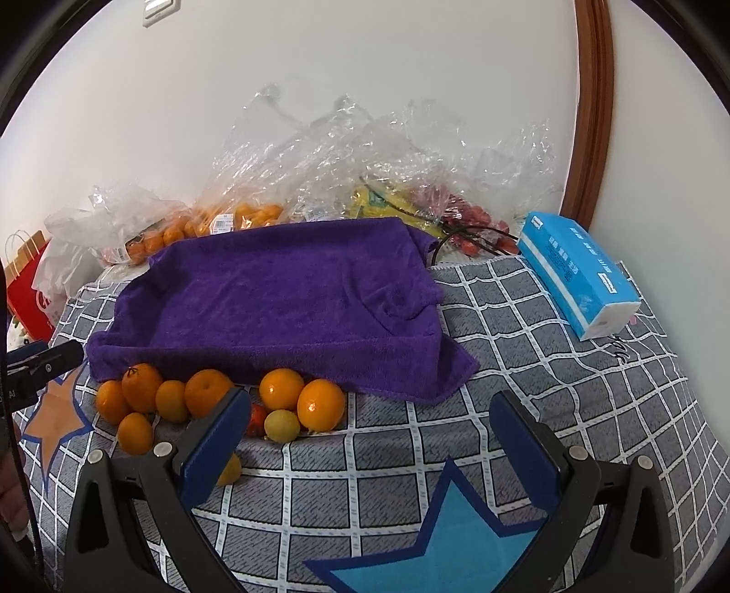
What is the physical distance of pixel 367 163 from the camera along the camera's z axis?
1.146 ft

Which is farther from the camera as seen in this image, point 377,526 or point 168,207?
point 168,207

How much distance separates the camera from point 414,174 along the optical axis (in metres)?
0.33

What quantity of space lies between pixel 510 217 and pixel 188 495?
47.1 cm

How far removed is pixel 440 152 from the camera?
29.2 cm

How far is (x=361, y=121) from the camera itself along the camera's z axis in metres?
0.36

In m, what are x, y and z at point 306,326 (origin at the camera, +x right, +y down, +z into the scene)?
(-0.059, 0.015, 0.253)

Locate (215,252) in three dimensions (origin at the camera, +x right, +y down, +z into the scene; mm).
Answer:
(-213, -80, 338)

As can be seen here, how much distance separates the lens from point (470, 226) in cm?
34.3

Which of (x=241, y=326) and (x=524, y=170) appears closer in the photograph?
(x=241, y=326)

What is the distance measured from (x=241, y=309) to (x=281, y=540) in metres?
0.22

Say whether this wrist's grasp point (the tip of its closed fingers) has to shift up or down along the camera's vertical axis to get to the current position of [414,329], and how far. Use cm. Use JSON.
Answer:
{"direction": "up", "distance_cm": 2.1}

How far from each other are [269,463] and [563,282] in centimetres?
31.2

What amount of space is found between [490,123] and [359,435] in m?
0.50

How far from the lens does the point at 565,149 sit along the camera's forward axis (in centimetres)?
39.1

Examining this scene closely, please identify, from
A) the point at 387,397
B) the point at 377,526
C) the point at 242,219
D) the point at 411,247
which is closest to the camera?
the point at 377,526

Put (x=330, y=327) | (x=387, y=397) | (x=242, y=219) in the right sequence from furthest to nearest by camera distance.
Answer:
(x=242, y=219), (x=330, y=327), (x=387, y=397)

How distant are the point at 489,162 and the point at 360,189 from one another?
0.24m

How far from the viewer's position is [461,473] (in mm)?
149

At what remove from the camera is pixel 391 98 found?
35.5 cm

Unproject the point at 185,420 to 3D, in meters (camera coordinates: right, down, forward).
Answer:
(-0.148, 0.088, 0.177)

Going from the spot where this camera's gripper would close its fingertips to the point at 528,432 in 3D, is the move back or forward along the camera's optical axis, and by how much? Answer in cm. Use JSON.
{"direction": "back", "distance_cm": 5.6}

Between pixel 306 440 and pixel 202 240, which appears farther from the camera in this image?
pixel 202 240

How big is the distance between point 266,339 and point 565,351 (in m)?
0.28

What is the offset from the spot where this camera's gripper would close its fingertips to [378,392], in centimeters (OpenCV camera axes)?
(0.5, 2.3, 7.1)

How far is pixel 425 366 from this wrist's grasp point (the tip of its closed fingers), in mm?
74

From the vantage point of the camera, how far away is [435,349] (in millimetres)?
194
